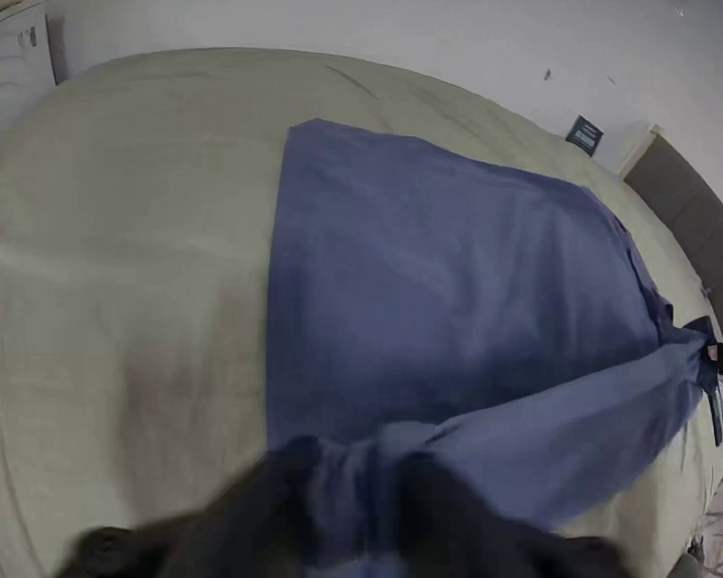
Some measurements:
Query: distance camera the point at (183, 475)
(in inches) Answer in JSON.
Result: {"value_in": 3.9}
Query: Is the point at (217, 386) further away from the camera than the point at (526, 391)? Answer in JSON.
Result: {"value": false}
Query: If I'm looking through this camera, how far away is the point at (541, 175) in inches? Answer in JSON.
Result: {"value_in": 14.4}
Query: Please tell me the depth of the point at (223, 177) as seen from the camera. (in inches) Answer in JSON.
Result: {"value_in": 8.2}
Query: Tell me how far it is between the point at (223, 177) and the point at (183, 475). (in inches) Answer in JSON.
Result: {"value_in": 8.3}
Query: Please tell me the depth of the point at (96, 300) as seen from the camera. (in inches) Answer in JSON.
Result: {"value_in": 5.1}
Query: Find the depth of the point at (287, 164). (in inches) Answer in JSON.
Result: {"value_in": 9.3}
